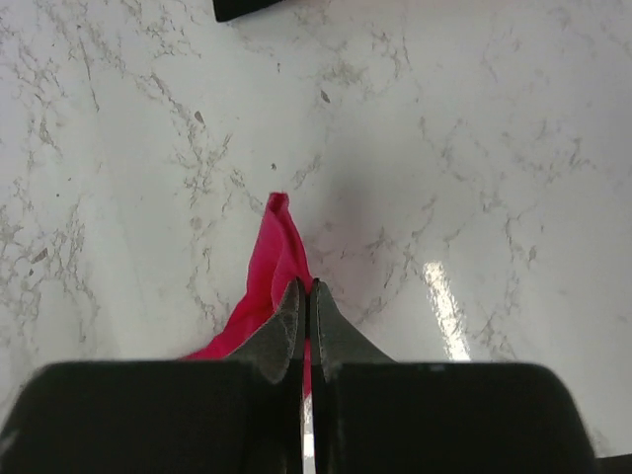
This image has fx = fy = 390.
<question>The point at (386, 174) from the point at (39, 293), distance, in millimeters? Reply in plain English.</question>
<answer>distance from the point at (386, 174) to the point at (39, 293) is roughly 394 millimeters</answer>
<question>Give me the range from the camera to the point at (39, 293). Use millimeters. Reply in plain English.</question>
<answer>The camera is separated from the point at (39, 293) by 422 millimeters.</answer>
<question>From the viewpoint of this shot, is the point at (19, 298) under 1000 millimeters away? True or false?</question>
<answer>true</answer>
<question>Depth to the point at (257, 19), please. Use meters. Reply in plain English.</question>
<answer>The point at (257, 19) appears at a camera distance of 0.372 meters.</answer>
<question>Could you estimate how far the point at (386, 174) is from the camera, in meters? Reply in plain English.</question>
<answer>The point at (386, 174) is at a depth of 0.344 meters.</answer>
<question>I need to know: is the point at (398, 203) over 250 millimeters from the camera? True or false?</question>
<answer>true</answer>
